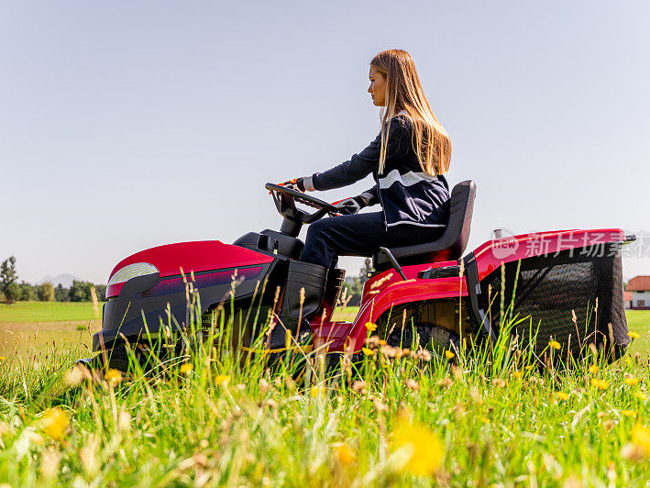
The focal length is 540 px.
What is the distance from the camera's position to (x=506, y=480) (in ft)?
4.12

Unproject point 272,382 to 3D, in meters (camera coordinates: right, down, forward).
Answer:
(-0.22, 0.58, 2.29)

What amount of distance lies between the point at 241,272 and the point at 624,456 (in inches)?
89.0

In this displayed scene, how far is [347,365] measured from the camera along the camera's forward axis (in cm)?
210

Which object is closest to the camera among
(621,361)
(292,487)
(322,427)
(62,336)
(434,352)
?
(292,487)

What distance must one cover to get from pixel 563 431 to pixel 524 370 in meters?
0.84

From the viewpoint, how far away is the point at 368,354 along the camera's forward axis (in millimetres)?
2470

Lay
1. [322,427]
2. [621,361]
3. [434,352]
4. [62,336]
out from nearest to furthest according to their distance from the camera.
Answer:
[322,427] → [434,352] → [621,361] → [62,336]

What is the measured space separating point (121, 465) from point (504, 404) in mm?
1331

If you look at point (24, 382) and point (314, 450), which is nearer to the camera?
point (314, 450)

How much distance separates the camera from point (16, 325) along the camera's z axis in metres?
4.52

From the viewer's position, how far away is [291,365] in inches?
103

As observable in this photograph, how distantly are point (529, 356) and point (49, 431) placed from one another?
2047mm

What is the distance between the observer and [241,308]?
9.86 feet

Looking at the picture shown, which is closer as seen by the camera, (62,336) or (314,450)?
(314,450)

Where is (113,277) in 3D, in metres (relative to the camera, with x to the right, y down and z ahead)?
(-1.26, 0.20, 3.22)

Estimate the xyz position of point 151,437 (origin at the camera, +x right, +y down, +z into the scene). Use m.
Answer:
(-0.56, 0.62, 1.75)

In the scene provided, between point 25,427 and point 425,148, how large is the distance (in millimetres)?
2295

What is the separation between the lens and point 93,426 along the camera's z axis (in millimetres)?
1905

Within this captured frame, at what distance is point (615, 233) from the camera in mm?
2628

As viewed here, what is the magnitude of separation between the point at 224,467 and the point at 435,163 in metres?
2.29

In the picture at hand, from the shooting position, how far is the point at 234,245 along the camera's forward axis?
3113mm

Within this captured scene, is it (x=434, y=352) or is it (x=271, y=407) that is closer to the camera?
(x=271, y=407)
